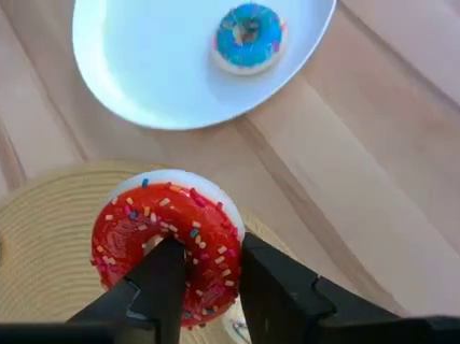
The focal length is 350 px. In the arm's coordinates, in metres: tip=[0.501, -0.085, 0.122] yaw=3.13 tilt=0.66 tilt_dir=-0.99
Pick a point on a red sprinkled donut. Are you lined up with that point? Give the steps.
Red sprinkled donut: at (209, 243)
Where the gripper would land if lowered straight down: (217, 251)
Offset right in the picture ~ 0.003 m
Offset up in the picture ~ 0.002 m
Picture right, in the arm's axes = (cos(yaw), sin(yaw)) = (cos(3.13), sin(3.13)) = (-1.000, 0.012)
Picture up, in the arm's axes = (-sin(yaw), cos(yaw)) = (-0.012, -1.000)
Move = offset right * picture right + offset up * picture up = 0.003 * (-1.000, 0.012) + 0.002 * (-0.012, -1.000) = (-0.003, -0.002) m
Target = tip + move = (0.501, -0.085) + (-0.003, -0.002) = (0.498, -0.087) m
Distance to move = sqrt((-0.003)**2 + (-0.002)**2) = 0.004 m
Lined up (within 0.02 m)? 0.004 < 0.02, so yes
